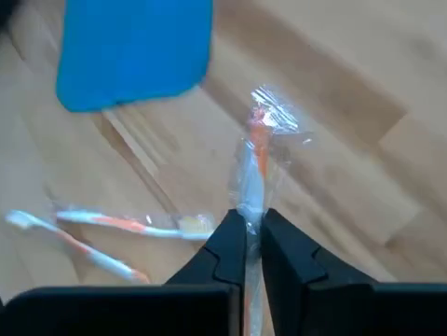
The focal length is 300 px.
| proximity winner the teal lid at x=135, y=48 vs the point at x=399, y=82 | The point at x=399, y=82. |
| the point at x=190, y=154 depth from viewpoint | 26.1 cm. |
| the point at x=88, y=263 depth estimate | 28.5 cm. |
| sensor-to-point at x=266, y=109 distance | 23.9 cm. |
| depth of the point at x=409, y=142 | 19.6 cm. |
